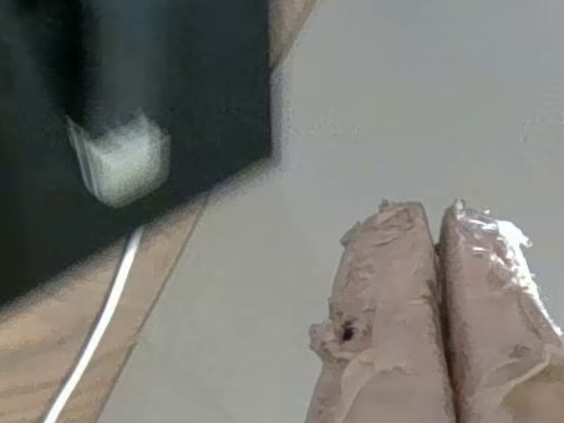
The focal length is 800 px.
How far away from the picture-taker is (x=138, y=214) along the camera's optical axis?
1.011ft

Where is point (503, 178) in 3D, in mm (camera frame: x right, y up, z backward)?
(134, 20, -478)

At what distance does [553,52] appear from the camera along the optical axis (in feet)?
1.551

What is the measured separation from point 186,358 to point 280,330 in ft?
0.287

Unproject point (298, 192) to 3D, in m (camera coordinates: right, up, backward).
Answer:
(0.012, 0.012, -0.563)

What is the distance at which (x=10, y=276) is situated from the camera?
0.282 meters

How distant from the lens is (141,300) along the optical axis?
0.612 meters

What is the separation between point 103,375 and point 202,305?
10.0 cm

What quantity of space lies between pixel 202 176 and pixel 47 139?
69 mm

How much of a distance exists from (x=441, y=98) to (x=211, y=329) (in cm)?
23.3

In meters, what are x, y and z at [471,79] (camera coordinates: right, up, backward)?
(0.118, 0.082, -0.501)

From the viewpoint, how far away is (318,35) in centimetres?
57.3

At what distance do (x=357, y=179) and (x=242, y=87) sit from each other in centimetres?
23.8

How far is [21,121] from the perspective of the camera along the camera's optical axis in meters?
0.256

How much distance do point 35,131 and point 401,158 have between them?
0.301m

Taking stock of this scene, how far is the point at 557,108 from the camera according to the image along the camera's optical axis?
46.6 centimetres

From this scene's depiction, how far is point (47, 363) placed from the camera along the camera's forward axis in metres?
0.570

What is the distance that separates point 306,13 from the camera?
0.579 metres

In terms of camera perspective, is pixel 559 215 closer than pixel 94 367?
Yes
